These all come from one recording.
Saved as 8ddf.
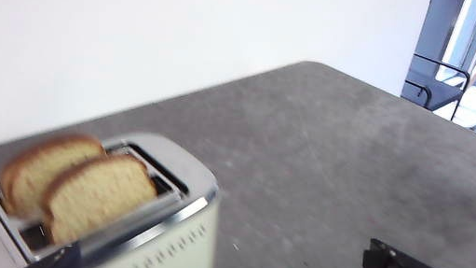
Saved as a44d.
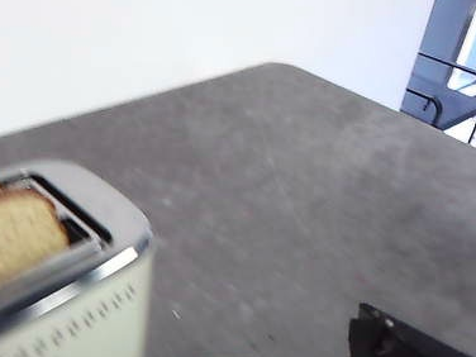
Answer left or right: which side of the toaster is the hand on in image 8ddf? right
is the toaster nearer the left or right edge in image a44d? left
